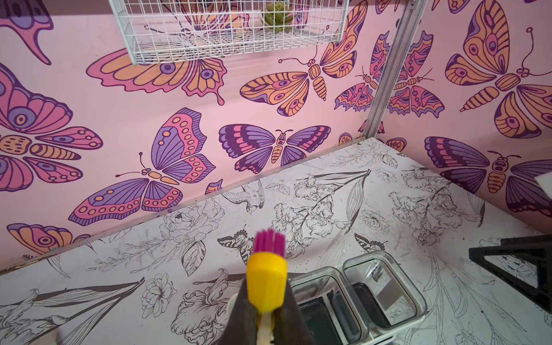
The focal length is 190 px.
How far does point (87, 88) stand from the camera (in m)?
0.311

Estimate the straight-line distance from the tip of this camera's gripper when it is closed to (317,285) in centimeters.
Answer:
20.6

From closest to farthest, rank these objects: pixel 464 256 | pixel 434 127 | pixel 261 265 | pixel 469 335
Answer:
1. pixel 261 265
2. pixel 469 335
3. pixel 464 256
4. pixel 434 127

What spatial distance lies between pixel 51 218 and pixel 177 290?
29.1cm

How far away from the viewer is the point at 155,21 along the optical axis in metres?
0.311

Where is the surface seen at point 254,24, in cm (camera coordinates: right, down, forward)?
(-2.4, -26.0, 37.2)

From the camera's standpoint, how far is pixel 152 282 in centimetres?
34.7

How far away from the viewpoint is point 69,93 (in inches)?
11.95

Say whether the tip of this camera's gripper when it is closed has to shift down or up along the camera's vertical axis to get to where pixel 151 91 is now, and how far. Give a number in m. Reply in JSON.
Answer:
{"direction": "up", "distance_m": 0.184}

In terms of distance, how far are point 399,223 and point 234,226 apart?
0.376m

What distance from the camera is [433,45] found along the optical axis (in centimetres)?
52.2

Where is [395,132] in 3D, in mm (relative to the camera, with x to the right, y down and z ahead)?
(454, -123, 683)

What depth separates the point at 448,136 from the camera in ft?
1.807

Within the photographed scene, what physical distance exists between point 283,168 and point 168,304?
0.415 meters

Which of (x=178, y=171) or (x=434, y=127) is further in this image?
(x=434, y=127)

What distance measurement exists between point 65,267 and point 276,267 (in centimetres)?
50.4

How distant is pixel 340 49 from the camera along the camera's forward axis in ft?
1.663

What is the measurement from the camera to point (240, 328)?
2.37 inches

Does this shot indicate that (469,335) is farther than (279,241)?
Yes

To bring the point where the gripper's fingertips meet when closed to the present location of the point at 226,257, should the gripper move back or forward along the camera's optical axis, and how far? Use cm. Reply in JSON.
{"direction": "forward", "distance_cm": 28.6}

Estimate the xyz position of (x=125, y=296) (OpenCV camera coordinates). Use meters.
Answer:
(-0.242, 0.204, 0.330)

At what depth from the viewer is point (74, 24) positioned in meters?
0.272

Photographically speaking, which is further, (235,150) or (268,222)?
(235,150)

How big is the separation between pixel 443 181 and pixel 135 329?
76.7 cm

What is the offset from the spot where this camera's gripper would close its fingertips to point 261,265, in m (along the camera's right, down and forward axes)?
(-0.002, -0.019, -0.027)

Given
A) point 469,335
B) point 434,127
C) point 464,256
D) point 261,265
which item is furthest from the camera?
point 434,127

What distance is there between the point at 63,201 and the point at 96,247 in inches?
4.16
